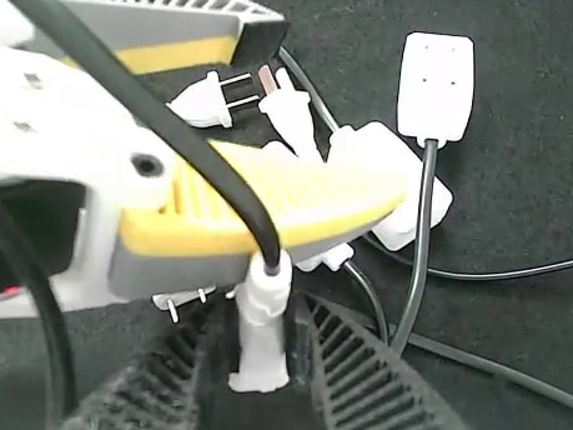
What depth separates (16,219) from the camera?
86 millimetres

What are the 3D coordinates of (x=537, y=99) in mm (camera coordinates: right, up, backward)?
(114, 52, -257)

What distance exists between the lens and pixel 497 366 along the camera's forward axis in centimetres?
20.9

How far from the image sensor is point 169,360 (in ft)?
0.334

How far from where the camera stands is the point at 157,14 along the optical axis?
12.8 centimetres

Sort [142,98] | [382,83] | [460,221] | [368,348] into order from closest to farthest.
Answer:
[142,98]
[368,348]
[460,221]
[382,83]

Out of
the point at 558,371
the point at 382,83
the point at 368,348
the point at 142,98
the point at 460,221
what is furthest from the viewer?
the point at 382,83

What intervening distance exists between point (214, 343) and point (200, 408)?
0.052 feet

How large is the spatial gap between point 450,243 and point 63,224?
0.174m

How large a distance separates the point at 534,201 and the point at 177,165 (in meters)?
0.186

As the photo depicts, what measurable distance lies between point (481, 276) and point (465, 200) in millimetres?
35

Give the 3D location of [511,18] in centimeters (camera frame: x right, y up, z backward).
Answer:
(10.9, 9.5, -27.6)

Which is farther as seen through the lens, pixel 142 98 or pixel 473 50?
pixel 473 50

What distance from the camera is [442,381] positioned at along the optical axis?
0.691 feet

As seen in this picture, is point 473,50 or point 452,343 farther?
point 473,50

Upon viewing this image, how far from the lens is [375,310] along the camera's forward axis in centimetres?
21.8

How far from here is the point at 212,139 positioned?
25.6cm

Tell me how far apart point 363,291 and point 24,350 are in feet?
0.441

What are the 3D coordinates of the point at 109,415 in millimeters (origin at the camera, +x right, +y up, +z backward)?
(-28, -32, -90)

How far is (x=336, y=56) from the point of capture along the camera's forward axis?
0.270 meters

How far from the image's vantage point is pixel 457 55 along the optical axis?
243 mm

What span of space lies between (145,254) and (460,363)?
155mm
